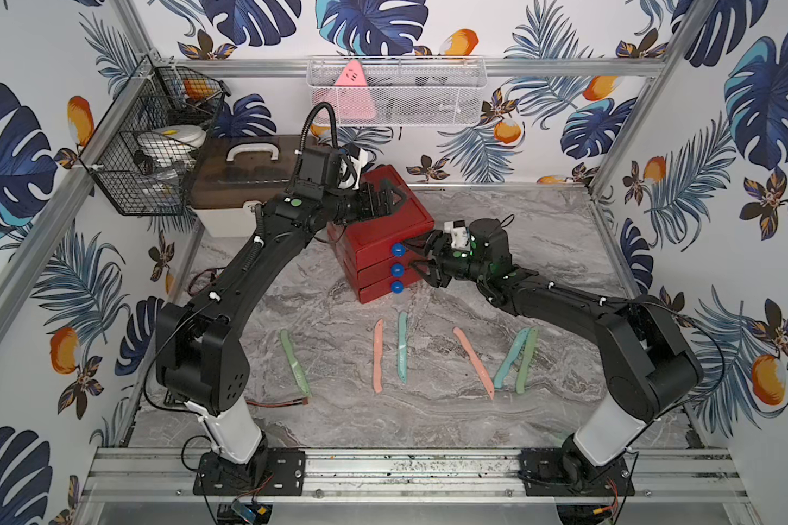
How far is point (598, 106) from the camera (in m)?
1.06
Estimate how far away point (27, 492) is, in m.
0.62
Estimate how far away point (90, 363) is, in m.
0.77
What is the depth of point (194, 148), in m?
0.82
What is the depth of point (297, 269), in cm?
105.3
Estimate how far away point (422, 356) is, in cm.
90.9
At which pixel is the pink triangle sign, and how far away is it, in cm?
(353, 77), 90.1 cm
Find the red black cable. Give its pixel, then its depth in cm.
(303, 401), 84.5 cm
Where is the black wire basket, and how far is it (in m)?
(146, 158), 0.840 m
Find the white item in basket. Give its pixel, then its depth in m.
(174, 146), 0.817 m
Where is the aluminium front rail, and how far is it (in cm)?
(109, 474), 77.5 cm
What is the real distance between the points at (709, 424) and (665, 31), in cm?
84.6
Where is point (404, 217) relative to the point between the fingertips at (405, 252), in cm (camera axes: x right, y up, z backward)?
-0.2, 7.6, -0.1
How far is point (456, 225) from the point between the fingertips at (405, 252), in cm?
12.8
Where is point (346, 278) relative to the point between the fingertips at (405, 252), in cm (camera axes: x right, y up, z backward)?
-14.1, -7.3, -15.3
